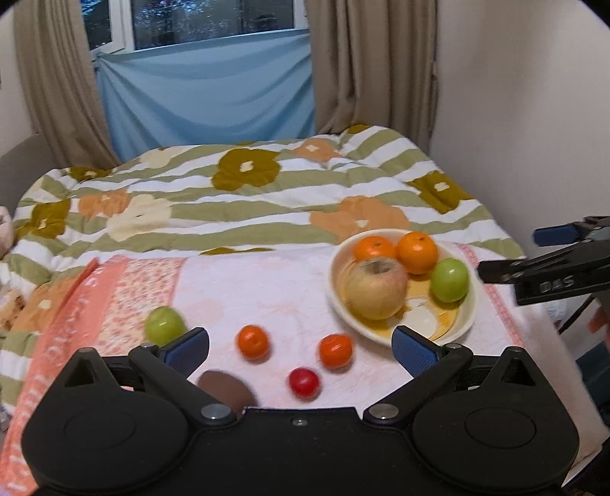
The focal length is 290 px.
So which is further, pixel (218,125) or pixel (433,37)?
Pixel (218,125)

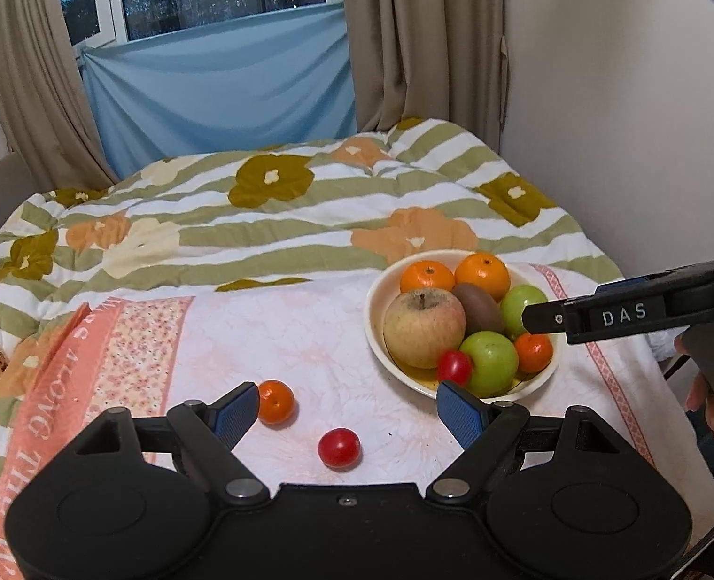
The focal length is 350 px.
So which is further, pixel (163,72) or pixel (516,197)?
Pixel (163,72)

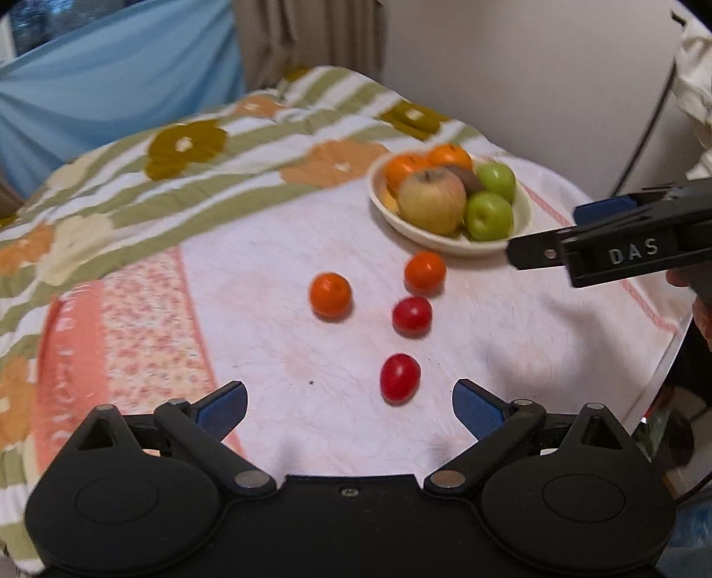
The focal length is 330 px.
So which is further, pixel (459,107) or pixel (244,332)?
Pixel (459,107)

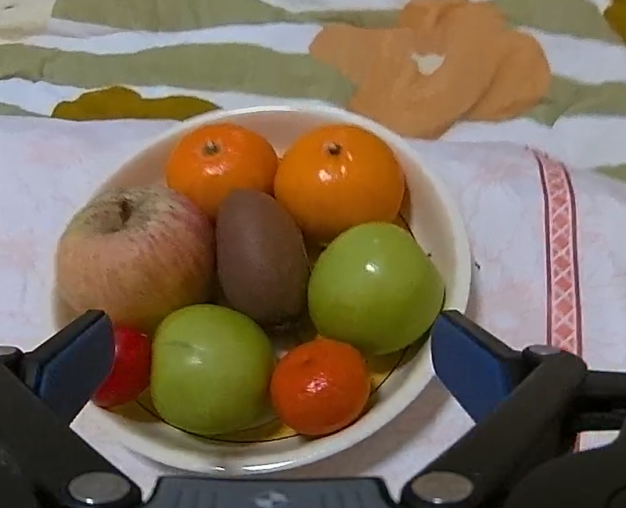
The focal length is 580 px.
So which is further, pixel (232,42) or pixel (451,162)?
Pixel (232,42)

